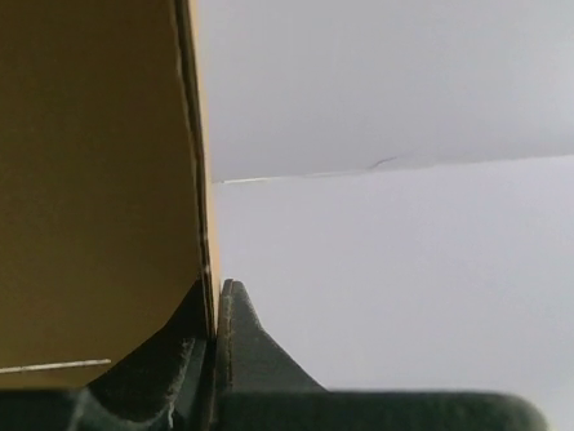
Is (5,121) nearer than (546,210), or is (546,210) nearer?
(5,121)

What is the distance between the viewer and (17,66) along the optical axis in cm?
10.4

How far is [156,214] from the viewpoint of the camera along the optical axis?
0.448 ft

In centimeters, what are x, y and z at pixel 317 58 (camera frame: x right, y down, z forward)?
(3.9, -20.3, 73.2)

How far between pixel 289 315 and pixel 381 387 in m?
0.168

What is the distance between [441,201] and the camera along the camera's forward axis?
948 mm

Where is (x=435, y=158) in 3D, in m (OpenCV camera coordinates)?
(0.247, -0.096, 0.960)

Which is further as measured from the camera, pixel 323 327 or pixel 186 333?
pixel 323 327

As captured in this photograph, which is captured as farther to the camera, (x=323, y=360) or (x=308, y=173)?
(x=308, y=173)

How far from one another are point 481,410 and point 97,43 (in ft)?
0.300

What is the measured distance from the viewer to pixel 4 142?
0.119 m

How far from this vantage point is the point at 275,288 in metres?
0.878

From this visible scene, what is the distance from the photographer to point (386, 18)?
0.682 meters

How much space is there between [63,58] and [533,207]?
0.944 m

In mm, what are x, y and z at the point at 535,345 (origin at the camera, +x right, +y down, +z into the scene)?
(357, 187, 829)

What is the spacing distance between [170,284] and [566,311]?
2.727ft

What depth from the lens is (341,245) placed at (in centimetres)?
91.3

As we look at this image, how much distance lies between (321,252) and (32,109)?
808mm

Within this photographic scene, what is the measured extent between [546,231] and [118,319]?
0.872 meters

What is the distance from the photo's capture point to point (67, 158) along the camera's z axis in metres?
0.122

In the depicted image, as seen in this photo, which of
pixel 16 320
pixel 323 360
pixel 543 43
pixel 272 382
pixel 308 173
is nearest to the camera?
pixel 272 382

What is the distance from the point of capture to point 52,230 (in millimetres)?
142

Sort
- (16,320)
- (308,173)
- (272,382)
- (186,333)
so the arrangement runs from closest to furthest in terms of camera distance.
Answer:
1. (272,382)
2. (186,333)
3. (16,320)
4. (308,173)
